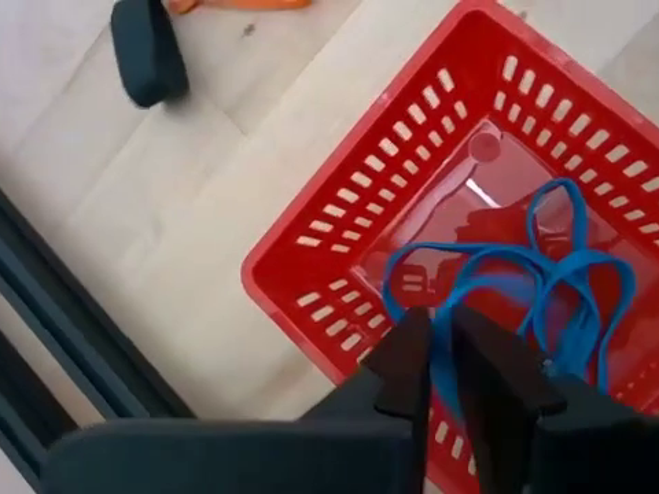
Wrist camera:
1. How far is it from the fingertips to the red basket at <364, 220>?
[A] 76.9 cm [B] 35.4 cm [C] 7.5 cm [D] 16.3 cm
[C]
